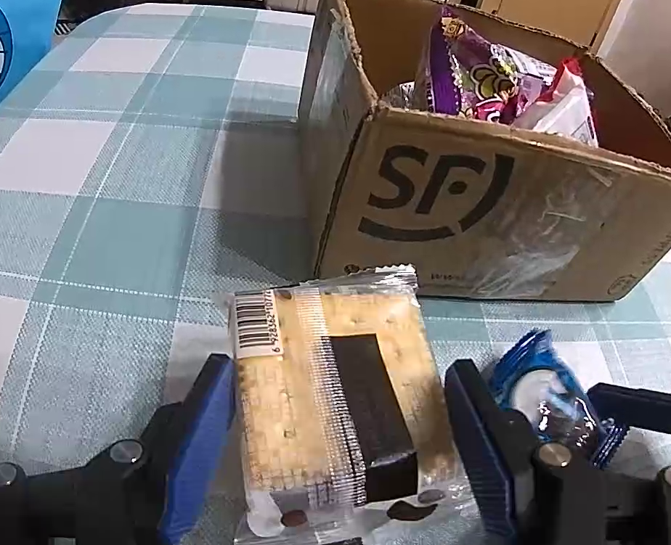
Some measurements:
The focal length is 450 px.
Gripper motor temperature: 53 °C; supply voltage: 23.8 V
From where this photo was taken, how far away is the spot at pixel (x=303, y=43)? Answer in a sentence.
Its depth is about 15.9 inches.
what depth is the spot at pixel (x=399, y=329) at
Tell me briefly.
Close to 5.3 inches.
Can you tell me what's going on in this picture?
A gripper is positioned around a clear-wrapped pack of crackers on a checked tablecloth, with a small blue-wrapped item and an open cardboard box of colourful packets nearby.
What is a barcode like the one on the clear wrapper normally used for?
Identifying a product when scanned
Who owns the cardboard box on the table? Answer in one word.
Unknown
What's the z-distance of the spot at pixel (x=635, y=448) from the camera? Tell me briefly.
Somewhere near 7.4 inches.
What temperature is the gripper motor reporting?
The gripper motor is reporting 53 °C.
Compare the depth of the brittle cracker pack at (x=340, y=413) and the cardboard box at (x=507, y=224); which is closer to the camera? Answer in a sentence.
The nearer one is the brittle cracker pack.
